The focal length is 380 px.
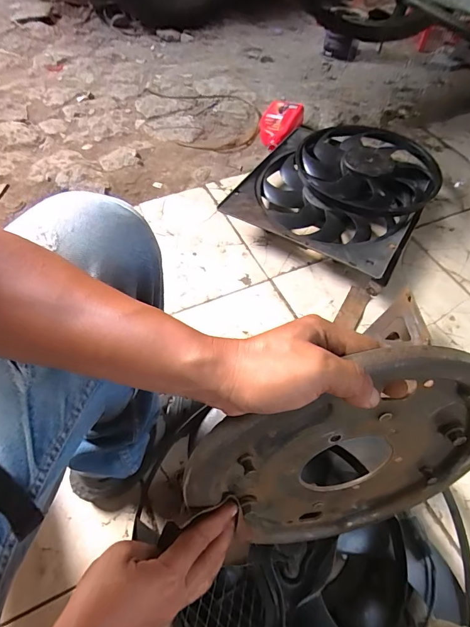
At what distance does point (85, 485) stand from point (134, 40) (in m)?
1.692

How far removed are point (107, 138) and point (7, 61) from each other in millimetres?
606

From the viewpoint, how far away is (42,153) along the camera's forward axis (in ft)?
3.661

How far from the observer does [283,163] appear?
101.8 centimetres

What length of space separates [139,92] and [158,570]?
1.446m

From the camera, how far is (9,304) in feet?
0.797

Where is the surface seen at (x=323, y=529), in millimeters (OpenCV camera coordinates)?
(105, 255, 433)

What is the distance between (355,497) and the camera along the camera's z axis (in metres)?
0.410

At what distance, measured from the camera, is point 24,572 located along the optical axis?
531 millimetres

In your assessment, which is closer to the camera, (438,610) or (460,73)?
(438,610)

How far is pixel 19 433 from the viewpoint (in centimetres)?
30.4

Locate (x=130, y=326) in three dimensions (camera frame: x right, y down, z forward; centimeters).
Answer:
(-6.8, 0.9, 24.7)

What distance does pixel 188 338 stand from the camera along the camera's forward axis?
24.7cm

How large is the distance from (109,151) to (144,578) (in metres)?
1.145

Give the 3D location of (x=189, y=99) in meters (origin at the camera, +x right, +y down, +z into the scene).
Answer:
(-0.150, -0.710, 1.289)

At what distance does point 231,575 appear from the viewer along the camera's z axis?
437 mm

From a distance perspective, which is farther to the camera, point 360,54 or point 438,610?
point 360,54

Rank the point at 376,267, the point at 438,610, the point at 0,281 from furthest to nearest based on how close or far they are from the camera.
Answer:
the point at 376,267, the point at 438,610, the point at 0,281

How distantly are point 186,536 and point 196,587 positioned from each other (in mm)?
45

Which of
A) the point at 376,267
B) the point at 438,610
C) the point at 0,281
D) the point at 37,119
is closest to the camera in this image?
the point at 0,281

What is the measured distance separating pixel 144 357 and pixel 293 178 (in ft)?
2.998

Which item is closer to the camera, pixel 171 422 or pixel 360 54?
pixel 171 422

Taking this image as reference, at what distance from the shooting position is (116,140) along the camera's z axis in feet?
3.857
